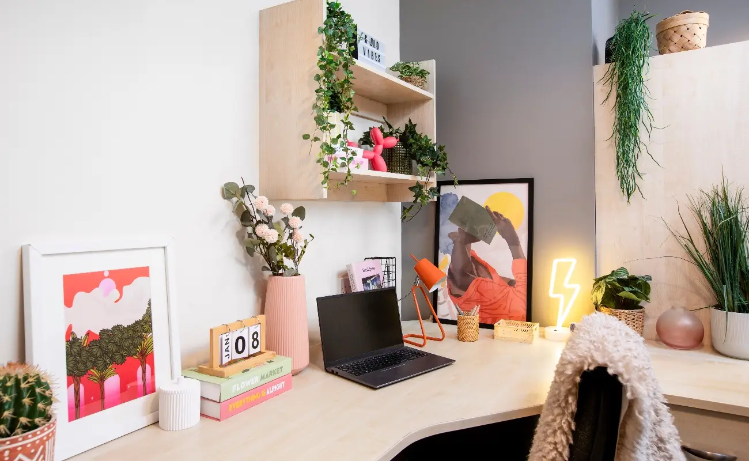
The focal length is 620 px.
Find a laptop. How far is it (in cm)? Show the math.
Position in the image: (370, 340)
Endpoints: (317, 304), (422, 373)
Span in the image = √((422 - 317)² + (373 - 304)²) = 126 px
Real span ≈ 39.9 cm
Distance from the camera = focal length · real span / span in the image = 620 · 39.9 / 126 = 196.3 cm
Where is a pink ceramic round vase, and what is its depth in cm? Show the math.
Position in the image: (287, 320)
Endpoints: (282, 276), (294, 374)
Span in the image = √((294 - 282)² + (374 - 276)²) = 99 px
Real span ≈ 28.9 cm
Distance from the camera = focal length · real span / span in the image = 620 · 28.9 / 99 = 181.0 cm
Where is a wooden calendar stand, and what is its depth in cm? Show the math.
Position in the image: (238, 363)
Endpoints: (201, 373), (264, 329)
Span in the image = √((264 - 201)² + (373 - 329)²) = 77 px
Real span ≈ 19.9 cm
Distance from the camera = focal length · real span / span in the image = 620 · 19.9 / 77 = 160.2 cm
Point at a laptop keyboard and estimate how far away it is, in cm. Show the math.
Position in the image: (381, 361)
Endpoints: (339, 369), (426, 352)
Span in the image = √((426 - 339)² + (369 - 352)²) = 89 px
Real span ≈ 27.7 cm
Distance from the camera = focal length · real span / span in the image = 620 · 27.7 / 89 = 193.0 cm
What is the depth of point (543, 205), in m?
2.394
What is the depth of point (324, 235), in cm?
219.2
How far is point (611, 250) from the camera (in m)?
2.299
